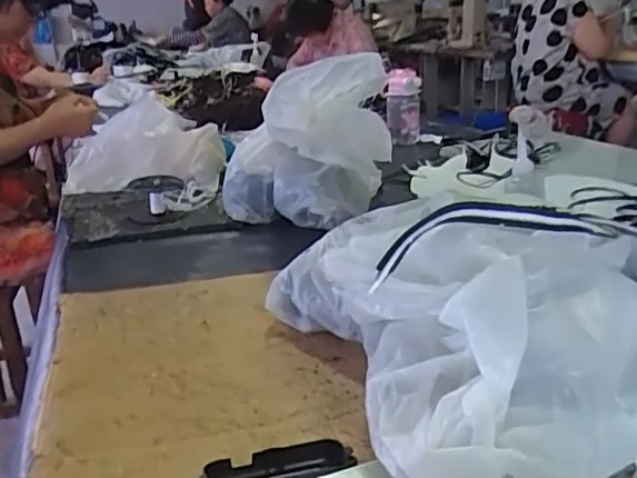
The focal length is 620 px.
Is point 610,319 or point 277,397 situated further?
point 277,397

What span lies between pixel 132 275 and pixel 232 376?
0.362 metres

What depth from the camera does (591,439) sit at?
0.390 metres

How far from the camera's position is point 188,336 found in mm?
696

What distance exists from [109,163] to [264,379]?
72.4 cm

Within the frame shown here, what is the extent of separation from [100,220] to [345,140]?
434mm

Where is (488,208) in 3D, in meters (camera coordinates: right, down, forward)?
(0.140, -0.025, 0.513)

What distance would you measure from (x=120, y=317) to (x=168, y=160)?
1.660ft

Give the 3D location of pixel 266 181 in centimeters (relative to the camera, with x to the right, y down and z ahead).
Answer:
(-8.9, -9.7, 104.8)

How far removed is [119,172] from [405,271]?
83.7 cm

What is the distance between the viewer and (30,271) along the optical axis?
55.32 inches

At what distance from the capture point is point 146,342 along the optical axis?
68.4cm

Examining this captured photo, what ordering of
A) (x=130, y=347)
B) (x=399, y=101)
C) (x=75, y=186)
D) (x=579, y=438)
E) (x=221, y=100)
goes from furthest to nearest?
(x=221, y=100), (x=399, y=101), (x=75, y=186), (x=130, y=347), (x=579, y=438)

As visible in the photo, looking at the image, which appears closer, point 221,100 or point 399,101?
point 399,101

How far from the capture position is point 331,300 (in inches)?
26.12

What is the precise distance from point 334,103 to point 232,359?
1.776 ft

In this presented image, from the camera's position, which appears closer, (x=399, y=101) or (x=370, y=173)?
(x=370, y=173)

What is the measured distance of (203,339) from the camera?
0.689 metres

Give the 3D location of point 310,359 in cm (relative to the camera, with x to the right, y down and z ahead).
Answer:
(-0.8, 12.6, 64.9)

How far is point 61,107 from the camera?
1423mm

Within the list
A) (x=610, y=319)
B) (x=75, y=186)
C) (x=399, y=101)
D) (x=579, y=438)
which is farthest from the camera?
(x=399, y=101)

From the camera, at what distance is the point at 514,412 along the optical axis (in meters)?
0.408

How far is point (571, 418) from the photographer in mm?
396
